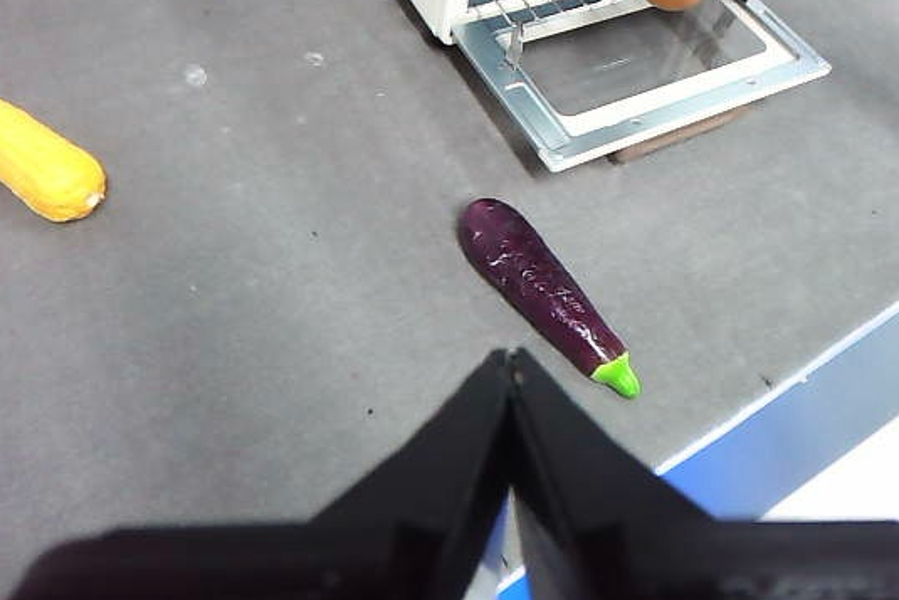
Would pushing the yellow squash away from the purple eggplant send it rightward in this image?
no
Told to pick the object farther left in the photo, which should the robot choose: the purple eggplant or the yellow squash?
the yellow squash
